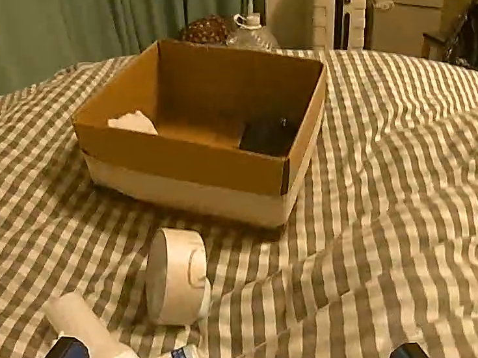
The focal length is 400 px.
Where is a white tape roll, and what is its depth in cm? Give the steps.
Location: (177, 275)
Opposite edges: (178, 229), (178, 327)
Span in pixels = 327 - 229 = 98 px
Real span ≈ 7.3 cm
Depth = focal length × real span / span in pixels = 400 × 7.3 / 98 = 29.8 cm
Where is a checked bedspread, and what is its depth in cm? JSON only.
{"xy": [436, 251], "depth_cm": 26.2}
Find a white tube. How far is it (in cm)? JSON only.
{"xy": [88, 326], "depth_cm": 26.2}
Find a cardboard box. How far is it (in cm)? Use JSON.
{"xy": [176, 160], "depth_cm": 33.6}
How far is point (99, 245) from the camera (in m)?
0.369
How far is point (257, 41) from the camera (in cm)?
161.5
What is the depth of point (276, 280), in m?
0.323
